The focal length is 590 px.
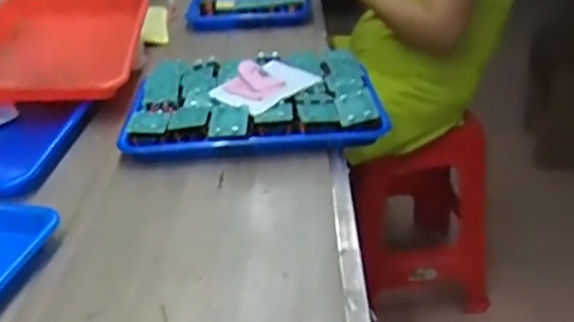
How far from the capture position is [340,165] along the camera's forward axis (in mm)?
732

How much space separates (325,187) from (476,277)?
3.236ft

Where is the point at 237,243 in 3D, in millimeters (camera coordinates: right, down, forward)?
(-49, 83, 594)

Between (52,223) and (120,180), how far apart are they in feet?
0.447

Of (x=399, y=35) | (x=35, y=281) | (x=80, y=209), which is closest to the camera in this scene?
(x=35, y=281)

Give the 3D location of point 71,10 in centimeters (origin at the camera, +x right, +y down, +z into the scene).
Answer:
(-40.9, -28.6, 112.6)

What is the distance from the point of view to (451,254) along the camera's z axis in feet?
4.744

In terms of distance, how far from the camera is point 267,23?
52.50 inches

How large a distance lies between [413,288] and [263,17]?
30.55 inches

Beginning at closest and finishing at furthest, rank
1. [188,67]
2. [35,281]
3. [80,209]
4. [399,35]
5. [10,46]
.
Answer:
[35,281] < [80,209] < [188,67] < [10,46] < [399,35]

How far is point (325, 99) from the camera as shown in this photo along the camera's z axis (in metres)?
0.800

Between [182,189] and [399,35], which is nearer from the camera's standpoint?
[182,189]

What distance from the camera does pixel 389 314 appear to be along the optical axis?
157.0 centimetres

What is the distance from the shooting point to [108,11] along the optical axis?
111.0 cm

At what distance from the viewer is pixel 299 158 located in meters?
0.751

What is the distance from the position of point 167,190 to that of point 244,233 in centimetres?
12.7

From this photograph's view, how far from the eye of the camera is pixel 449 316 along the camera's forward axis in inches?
62.88

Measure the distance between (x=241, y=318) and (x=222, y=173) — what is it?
0.245m

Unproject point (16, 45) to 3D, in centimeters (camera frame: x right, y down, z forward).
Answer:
(-46.5, -19.9, 101.7)

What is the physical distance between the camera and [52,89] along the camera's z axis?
84.2 cm

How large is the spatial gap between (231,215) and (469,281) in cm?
105.2

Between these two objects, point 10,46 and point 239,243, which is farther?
point 10,46

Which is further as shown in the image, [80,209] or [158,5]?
[158,5]
